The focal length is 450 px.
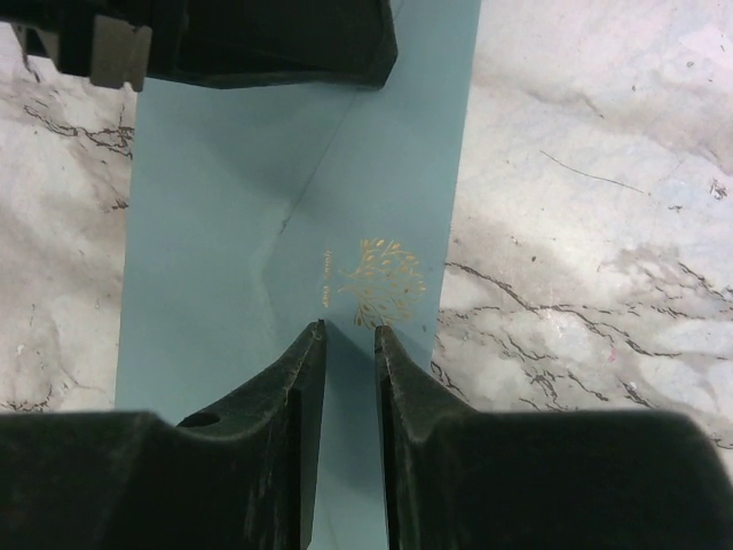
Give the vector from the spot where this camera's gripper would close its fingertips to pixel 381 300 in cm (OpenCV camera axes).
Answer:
(1.0, -1.2, 0.4)

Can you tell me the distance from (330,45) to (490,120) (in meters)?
0.059

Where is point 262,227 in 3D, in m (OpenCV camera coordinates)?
(-0.037, -0.017, 0.153)

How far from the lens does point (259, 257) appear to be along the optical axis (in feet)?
0.506

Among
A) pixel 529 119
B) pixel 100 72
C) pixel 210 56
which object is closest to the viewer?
pixel 100 72

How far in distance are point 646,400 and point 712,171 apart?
7.8 centimetres

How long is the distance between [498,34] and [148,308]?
15.0 cm

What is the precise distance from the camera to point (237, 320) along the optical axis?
6.16 inches

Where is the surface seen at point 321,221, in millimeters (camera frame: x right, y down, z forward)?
(-16, -19, 152)

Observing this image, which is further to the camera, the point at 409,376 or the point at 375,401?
the point at 375,401

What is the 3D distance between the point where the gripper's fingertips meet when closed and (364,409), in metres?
0.028

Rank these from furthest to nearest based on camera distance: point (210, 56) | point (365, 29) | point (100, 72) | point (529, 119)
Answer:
point (529, 119) → point (365, 29) → point (210, 56) → point (100, 72)

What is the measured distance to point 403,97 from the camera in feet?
0.481

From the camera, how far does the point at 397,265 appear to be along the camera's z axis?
151 mm

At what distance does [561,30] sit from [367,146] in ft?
0.236

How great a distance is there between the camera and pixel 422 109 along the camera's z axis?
0.147 m

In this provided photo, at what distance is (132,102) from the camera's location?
0.504 ft

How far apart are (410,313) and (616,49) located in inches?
4.22

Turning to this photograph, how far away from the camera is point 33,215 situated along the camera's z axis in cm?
16.0

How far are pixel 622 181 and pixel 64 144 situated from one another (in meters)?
0.191

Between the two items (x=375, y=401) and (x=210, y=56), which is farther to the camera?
(x=375, y=401)

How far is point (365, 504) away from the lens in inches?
6.30

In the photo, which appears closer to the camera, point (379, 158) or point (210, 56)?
point (210, 56)

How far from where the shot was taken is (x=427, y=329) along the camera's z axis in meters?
0.153

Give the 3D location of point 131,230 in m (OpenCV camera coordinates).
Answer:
(-0.084, -0.017, 0.157)

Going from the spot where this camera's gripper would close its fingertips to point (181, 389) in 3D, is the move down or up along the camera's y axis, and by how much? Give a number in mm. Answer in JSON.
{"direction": "down", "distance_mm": 20}

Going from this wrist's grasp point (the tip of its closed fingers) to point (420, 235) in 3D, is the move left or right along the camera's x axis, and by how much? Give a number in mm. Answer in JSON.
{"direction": "right", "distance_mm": 23}
